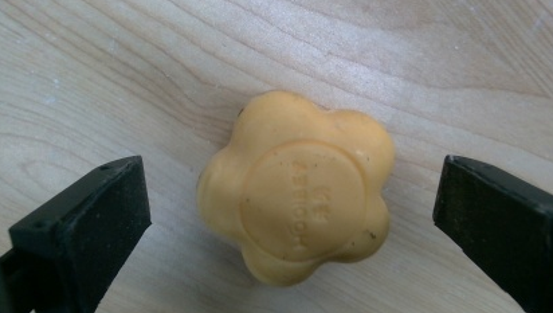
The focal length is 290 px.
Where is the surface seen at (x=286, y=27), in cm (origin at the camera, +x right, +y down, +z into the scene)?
(0.4, -4.8, 10.9)

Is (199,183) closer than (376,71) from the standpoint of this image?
Yes

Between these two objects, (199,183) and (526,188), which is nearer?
(526,188)

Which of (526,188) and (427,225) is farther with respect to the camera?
(427,225)

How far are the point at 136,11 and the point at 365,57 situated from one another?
8.7 cm

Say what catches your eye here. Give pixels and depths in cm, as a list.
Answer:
- yellow flower-shaped soap (295, 187): 8.5 cm
- counter (192, 55): 10.9 cm

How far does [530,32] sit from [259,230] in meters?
0.130

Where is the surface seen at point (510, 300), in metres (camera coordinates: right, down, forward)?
(0.113, 0.069, 0.141)

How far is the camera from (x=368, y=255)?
9.4cm

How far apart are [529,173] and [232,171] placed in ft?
0.425

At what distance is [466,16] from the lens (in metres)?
0.112

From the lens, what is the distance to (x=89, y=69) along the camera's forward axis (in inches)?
4.22

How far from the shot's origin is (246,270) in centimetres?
12.9

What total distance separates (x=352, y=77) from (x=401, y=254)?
8.2 centimetres

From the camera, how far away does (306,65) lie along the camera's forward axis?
11.2 cm

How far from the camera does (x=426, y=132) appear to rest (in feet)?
0.393

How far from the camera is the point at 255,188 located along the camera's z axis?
85 mm

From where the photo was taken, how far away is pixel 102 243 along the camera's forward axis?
0.060 m
